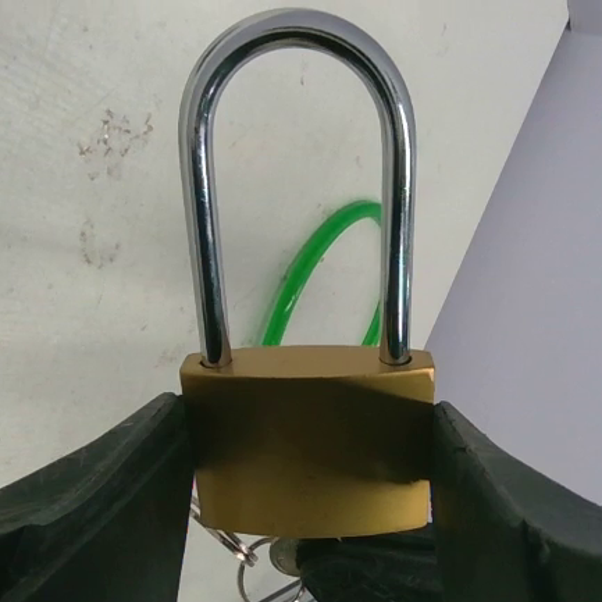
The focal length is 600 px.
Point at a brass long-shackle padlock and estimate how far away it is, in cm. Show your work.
Location: (306, 413)
Edges: (193, 273), (410, 273)
Apparent size = 410 - 193 = 217 px
True size ≈ 4.7 cm
Depth = focal length × true size / apparent size = 600 × 4.7 / 217 = 13.0 cm
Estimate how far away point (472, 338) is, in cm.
75.4
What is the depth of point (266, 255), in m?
0.38
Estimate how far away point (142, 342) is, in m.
0.32
